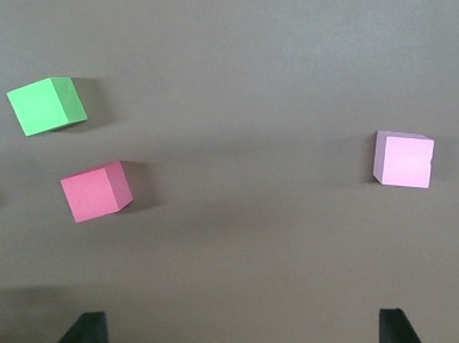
Operator check: the pale pink block near (404,155) left or right of TCP?
Answer:
I'm going with right.
Along the tool's pointing axis, how far past the tip is the pale pink block near (404,155)?
Answer:
About 40.8 centimeters, forward only.
